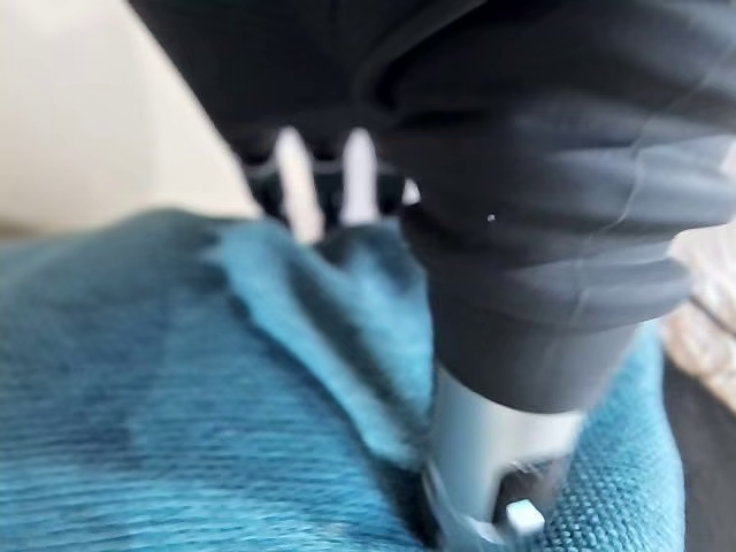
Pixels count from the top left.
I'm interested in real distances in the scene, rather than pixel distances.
Distance (the spot at (x=597, y=355), the spot at (x=294, y=31)): 87 millimeters
distance the spot at (x=623, y=86) to the spot at (x=546, y=298): 34 millimeters
greater camera distance (the spot at (x=597, y=355), the spot at (x=627, y=136)): the spot at (x=597, y=355)
the spot at (x=478, y=305) distance from lens: 73 millimeters
the spot at (x=294, y=31) z-depth: 67 millimeters
